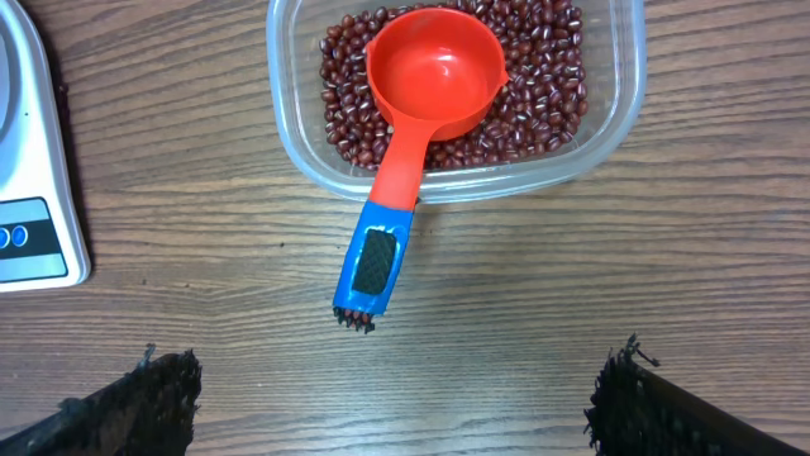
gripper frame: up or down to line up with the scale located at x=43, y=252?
Down.

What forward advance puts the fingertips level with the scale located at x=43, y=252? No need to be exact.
Roughly 17 centimeters.

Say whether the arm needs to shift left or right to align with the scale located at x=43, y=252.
Left.

